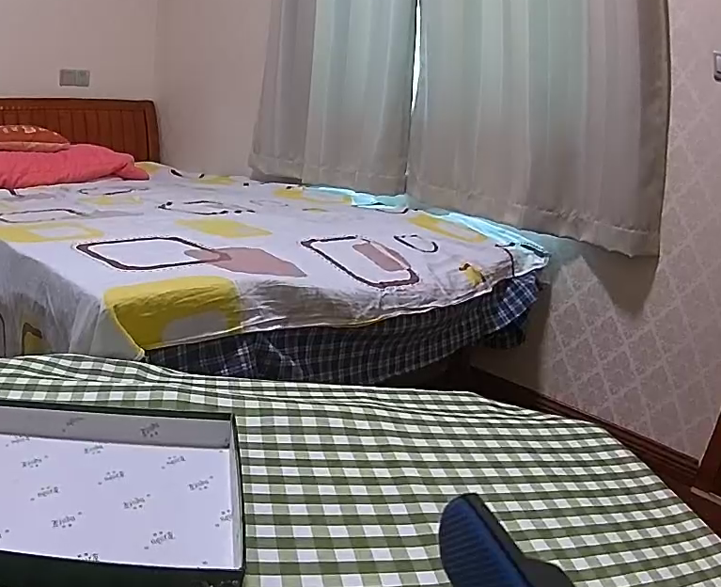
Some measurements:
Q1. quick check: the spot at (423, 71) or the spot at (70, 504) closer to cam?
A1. It looks like the spot at (70, 504) is nearer.

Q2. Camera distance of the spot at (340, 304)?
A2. It's about 1.05 m away.

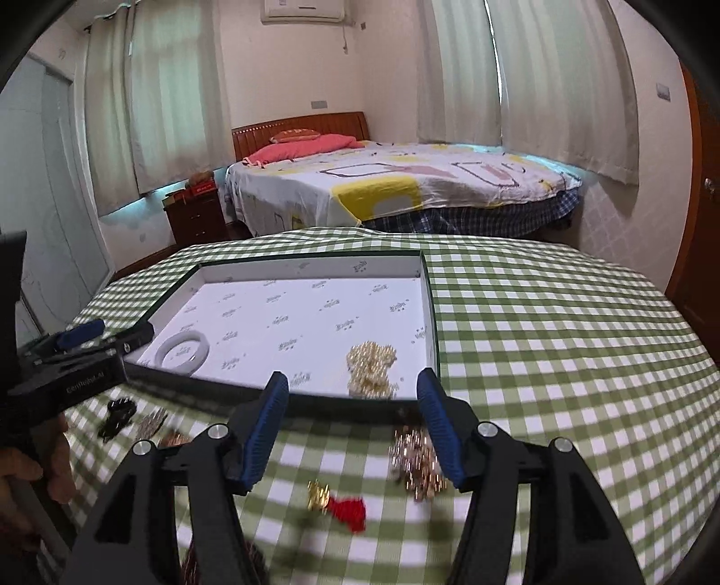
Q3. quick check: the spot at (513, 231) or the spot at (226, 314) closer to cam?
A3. It looks like the spot at (226, 314) is nearer.

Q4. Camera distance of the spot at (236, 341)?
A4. It's about 0.27 m away.

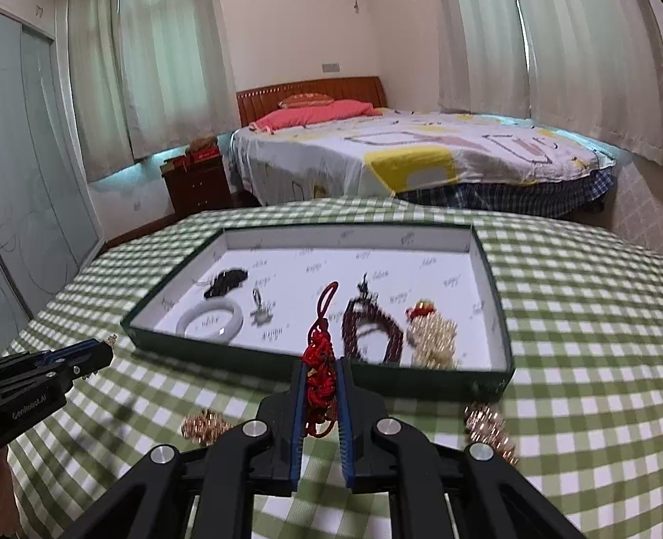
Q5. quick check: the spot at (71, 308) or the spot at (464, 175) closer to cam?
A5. It looks like the spot at (71, 308) is nearer.

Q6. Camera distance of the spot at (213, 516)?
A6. It's about 0.04 m away.

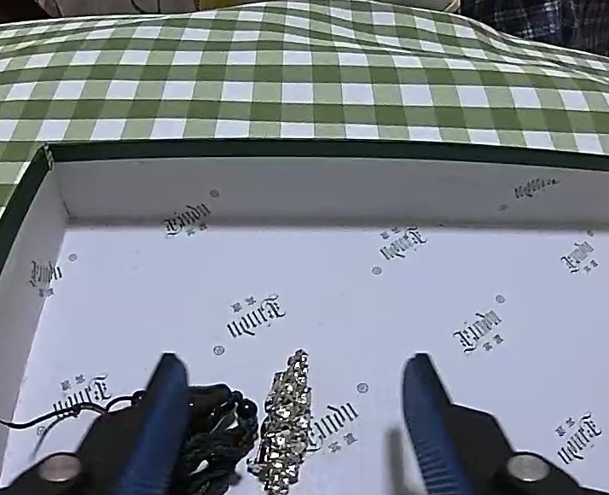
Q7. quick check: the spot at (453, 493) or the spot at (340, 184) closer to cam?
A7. It looks like the spot at (453, 493) is nearer.

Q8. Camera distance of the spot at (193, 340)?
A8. It's about 0.16 m away.

